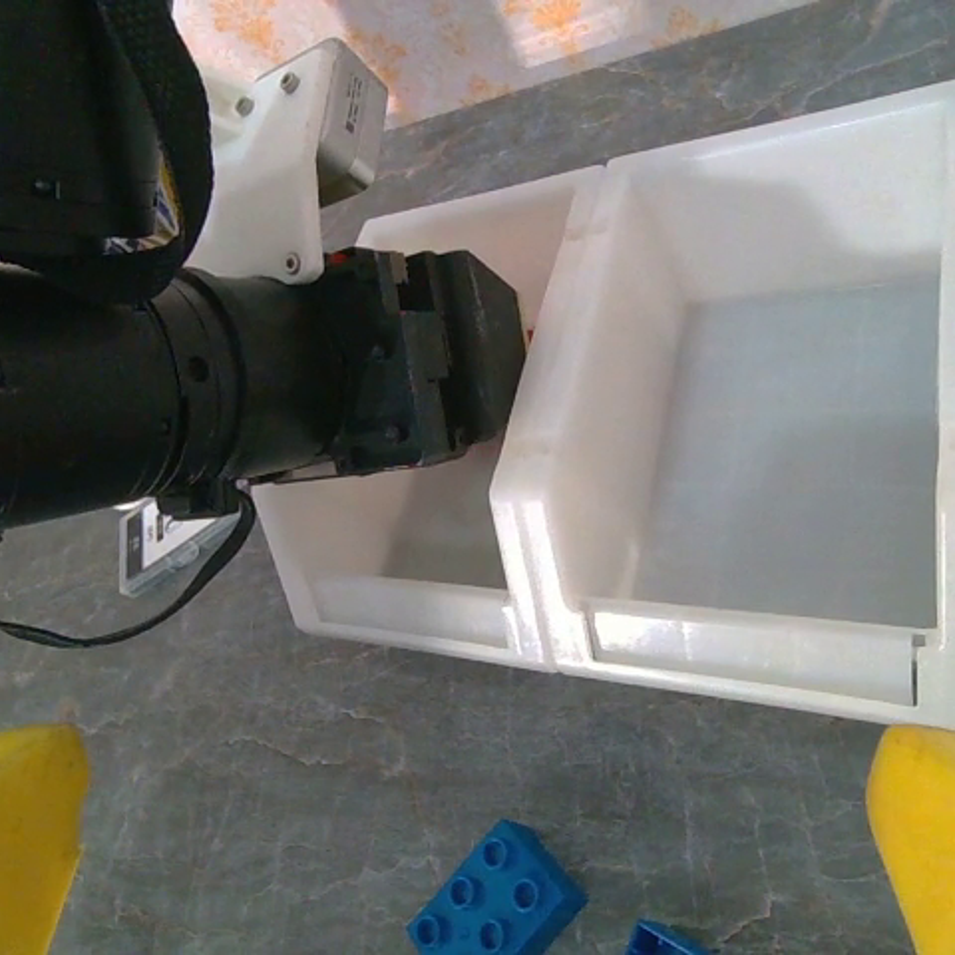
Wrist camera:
**Question:** How far must the arm move sideways so the gripper is aligned with the studded blue brick at pixel x=512, y=900?
**Answer:** right: 1.0 cm

**Question:** In the direction the gripper is pointing, how far off is the studded blue brick at pixel x=512, y=900?
**Answer:** 8.5 cm

**Question:** To line the tool tip up with the studded blue brick at pixel x=512, y=900, do you move up or down in the image?
**Answer:** down

